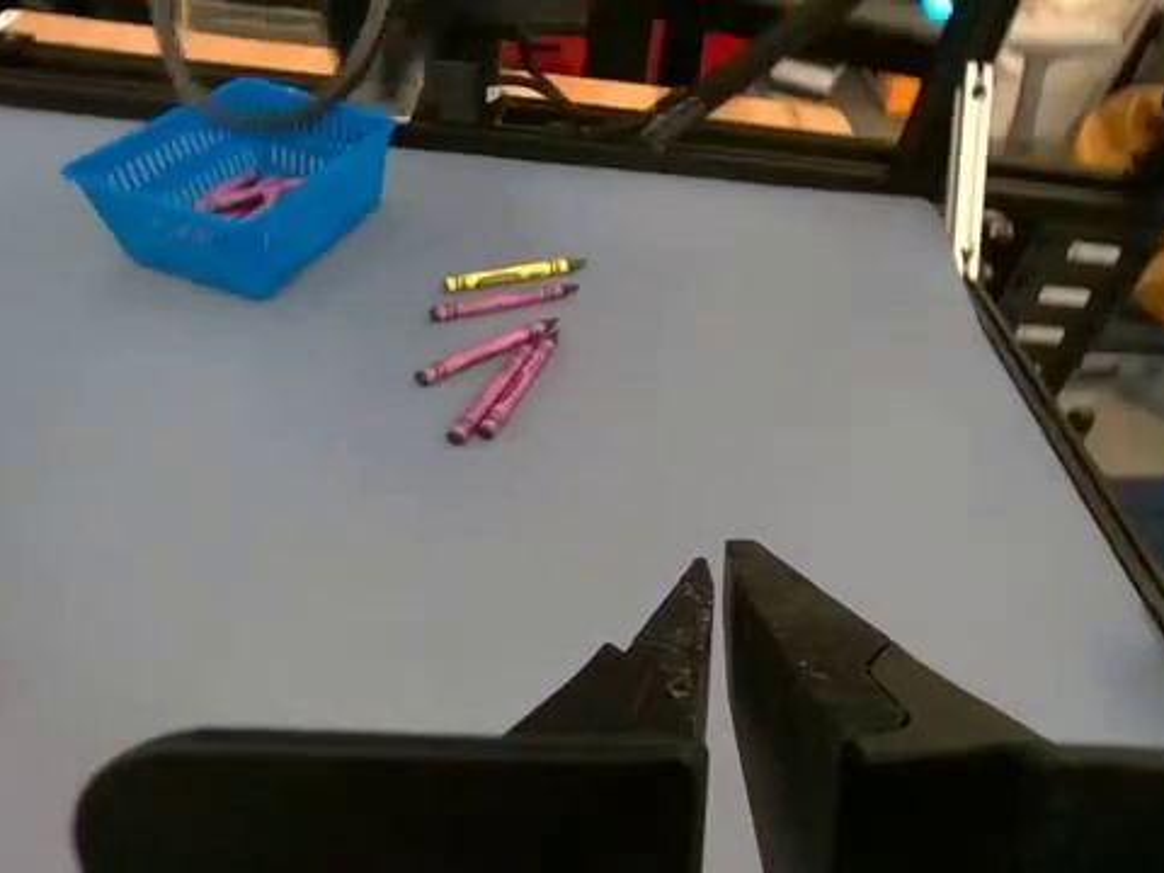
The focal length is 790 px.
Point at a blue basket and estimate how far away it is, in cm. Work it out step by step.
Location: (178, 234)
Opposite edges: (93, 204), (377, 200)
Apparent size = √((377 - 93)² + (204 - 200)²) = 284 px
Actual size ≈ 15.4 cm
Distance from the camera = focal length × actual size / apparent size = 790 × 15.4 / 284 = 42.8 cm
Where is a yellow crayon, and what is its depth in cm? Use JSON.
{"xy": [546, 267], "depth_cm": 48.4}
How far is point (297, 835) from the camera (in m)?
0.04
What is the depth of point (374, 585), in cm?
32.0
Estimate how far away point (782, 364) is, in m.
0.46
